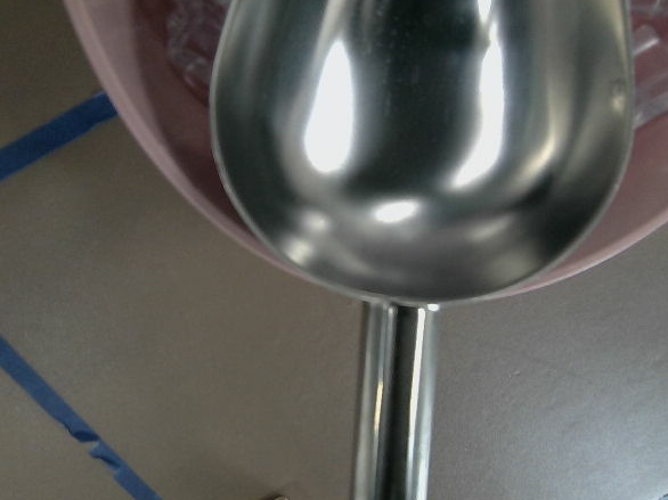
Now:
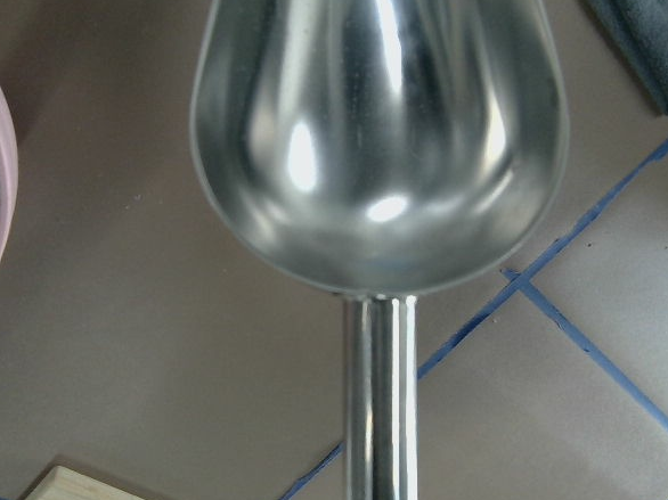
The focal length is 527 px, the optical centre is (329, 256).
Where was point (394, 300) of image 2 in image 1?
moved
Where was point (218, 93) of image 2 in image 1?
moved
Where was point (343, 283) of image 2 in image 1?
moved
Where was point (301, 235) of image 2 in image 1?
moved
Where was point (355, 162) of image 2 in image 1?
moved
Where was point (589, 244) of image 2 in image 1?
out of view
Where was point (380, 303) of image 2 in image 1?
moved
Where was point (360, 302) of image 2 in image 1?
moved
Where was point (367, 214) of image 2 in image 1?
moved
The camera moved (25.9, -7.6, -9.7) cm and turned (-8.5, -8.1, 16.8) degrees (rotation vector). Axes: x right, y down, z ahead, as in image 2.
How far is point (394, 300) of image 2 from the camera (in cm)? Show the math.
Match in image 1: it moved, so can't triangulate
Depth by eye ≈ 12.2 cm
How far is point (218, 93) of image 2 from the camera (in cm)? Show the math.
Match in image 1: it moved, so can't triangulate
Depth by eye ≈ 15.6 cm
